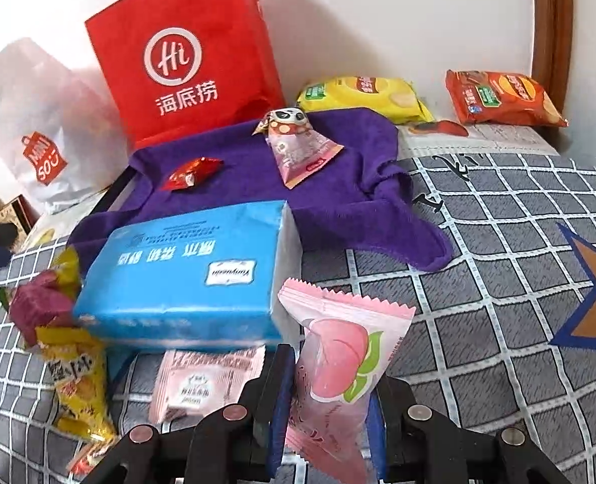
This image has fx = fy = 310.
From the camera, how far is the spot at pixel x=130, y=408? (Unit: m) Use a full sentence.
From the lens, the spot at pixel x=130, y=408 is about 0.170 metres away.
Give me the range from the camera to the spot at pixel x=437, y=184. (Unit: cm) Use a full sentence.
The spot at pixel x=437, y=184 sits 26.4 centimetres from the camera.
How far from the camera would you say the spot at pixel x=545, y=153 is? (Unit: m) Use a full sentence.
The spot at pixel x=545, y=153 appears at a camera distance of 0.298 metres.
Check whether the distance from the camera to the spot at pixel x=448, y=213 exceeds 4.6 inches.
yes
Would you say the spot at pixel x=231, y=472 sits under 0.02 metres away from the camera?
no
